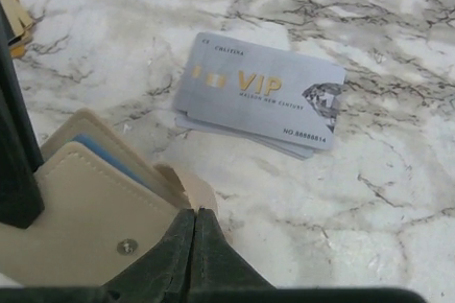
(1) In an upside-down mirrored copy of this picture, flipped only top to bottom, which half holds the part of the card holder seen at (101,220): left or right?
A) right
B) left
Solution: B) left
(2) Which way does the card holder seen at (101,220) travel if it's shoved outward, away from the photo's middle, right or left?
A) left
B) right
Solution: A) left
